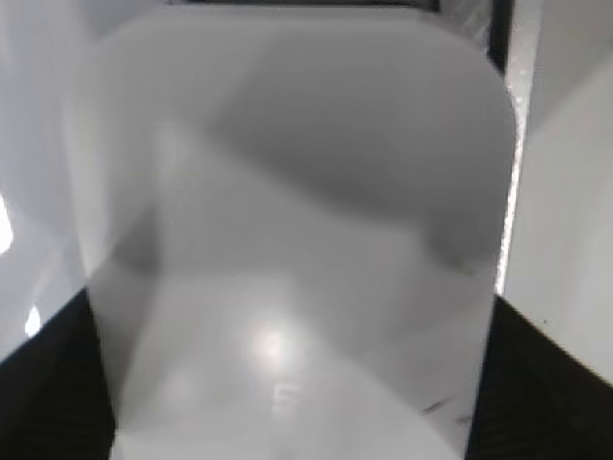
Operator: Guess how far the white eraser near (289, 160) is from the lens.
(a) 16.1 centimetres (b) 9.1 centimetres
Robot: b
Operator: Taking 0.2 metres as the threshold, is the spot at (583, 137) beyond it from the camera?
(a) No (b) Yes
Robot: a
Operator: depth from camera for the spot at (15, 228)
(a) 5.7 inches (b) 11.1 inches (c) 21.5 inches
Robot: a
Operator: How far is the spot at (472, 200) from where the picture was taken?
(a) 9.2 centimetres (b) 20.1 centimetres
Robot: a
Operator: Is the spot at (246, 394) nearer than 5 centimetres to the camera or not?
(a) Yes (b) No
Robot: b
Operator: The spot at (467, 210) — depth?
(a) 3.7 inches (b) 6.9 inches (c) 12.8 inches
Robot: a
